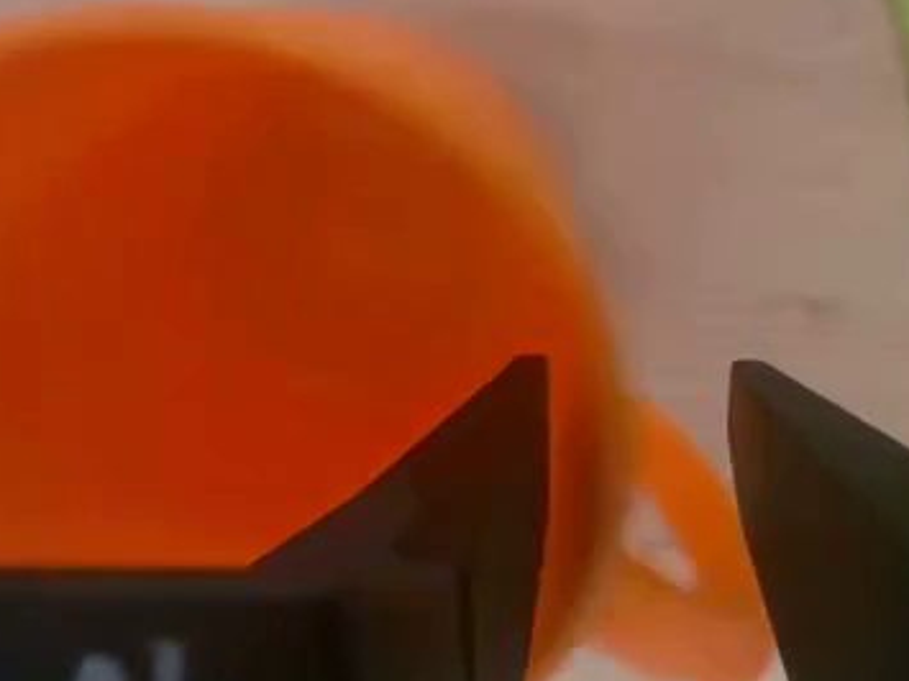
How far the fingers are from the small orange cup at (139, 300)?
a) 3.6 inches b) 1.8 inches
a
